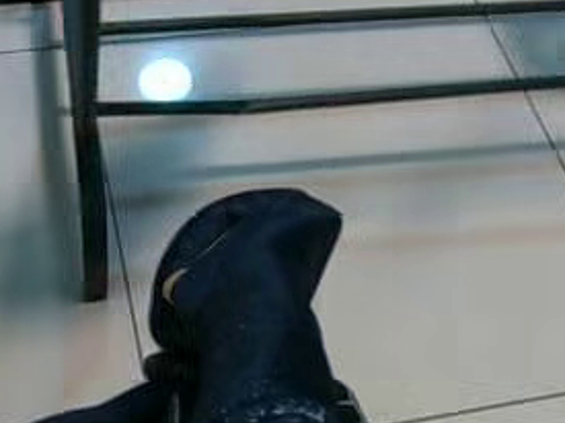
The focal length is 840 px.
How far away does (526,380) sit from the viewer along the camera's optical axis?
853mm

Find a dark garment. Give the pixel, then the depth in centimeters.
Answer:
(216, 407), 7.8 centimeters

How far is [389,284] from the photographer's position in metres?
0.886

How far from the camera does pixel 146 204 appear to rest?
2.921 ft

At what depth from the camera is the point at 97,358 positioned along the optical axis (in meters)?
0.781

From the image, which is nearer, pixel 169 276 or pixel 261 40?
pixel 169 276

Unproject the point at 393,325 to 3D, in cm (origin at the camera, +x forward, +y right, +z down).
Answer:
(86.0, 11.2, 11.7)

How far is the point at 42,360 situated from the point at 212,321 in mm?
722

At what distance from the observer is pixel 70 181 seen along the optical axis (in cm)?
88.9

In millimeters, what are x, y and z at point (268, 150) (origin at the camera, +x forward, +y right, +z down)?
(959, -18, -68)

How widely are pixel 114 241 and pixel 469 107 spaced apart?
475mm

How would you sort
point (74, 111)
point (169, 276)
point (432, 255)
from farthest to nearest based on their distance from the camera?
point (432, 255), point (74, 111), point (169, 276)

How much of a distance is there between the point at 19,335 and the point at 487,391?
1.522 ft

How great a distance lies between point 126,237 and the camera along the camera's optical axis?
0.862 metres

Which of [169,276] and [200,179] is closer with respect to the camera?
[169,276]

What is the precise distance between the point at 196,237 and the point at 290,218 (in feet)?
0.045

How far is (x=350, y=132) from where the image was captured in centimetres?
99.8

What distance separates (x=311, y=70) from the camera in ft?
3.434
